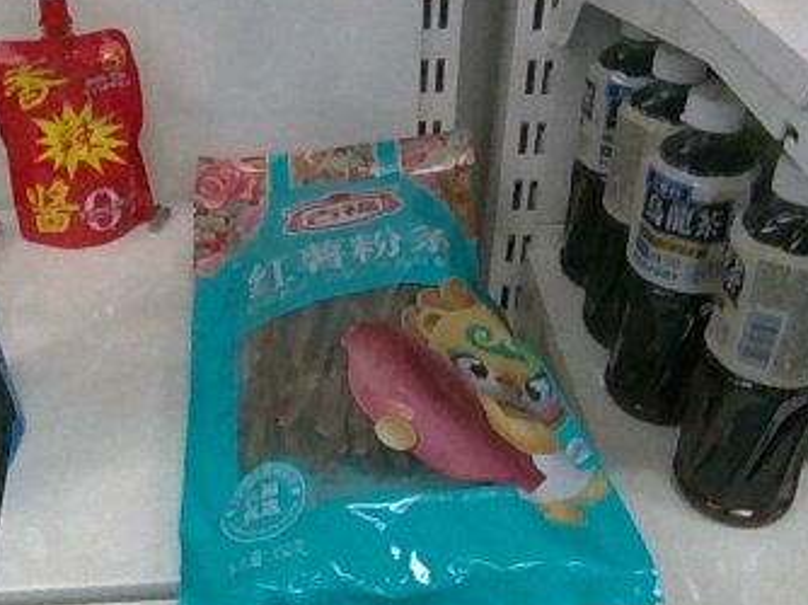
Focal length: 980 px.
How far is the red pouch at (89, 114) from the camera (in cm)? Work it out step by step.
True span ~ 9.3 cm
Edges: (1, 136), (140, 103)
Span in the image = sqrt((140 - 1)**2 + (136 - 103)**2) = 143 px
Distance = focal length * true span / span in the image = 980 * 9.3 / 143 = 63.7 cm
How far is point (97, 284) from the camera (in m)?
0.64
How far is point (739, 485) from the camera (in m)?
0.52
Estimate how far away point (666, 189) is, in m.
0.53
